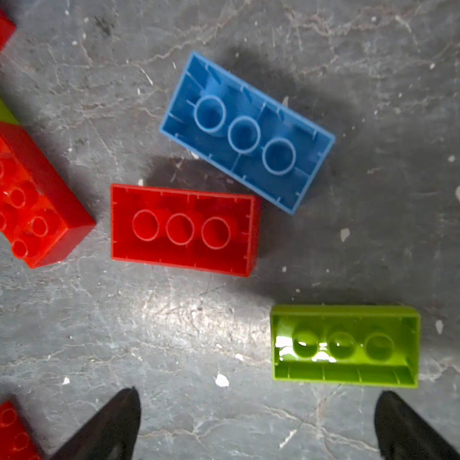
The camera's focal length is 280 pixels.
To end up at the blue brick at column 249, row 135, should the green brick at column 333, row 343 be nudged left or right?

left

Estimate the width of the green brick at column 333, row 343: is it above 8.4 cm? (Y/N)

N

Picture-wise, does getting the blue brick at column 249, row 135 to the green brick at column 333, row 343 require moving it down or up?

down

